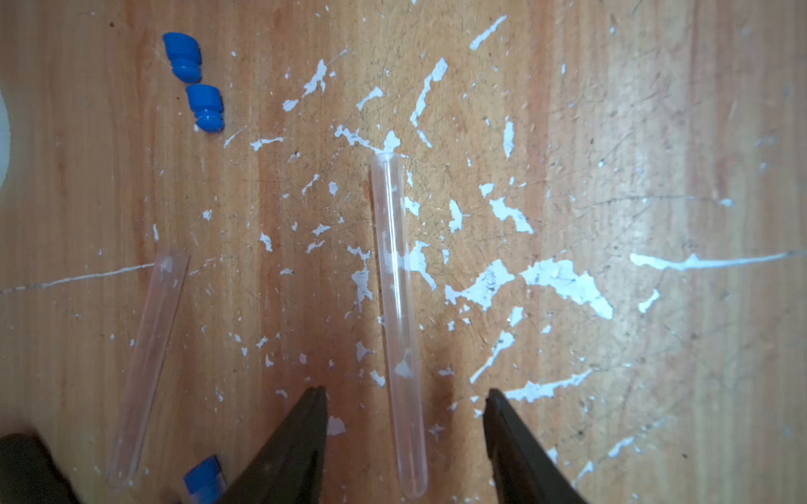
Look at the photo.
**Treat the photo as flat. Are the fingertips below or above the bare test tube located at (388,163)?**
below

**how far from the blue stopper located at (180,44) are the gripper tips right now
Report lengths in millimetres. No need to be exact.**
210 mm

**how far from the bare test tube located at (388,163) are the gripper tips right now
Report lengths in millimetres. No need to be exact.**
100 mm

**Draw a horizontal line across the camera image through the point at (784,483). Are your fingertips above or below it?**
above

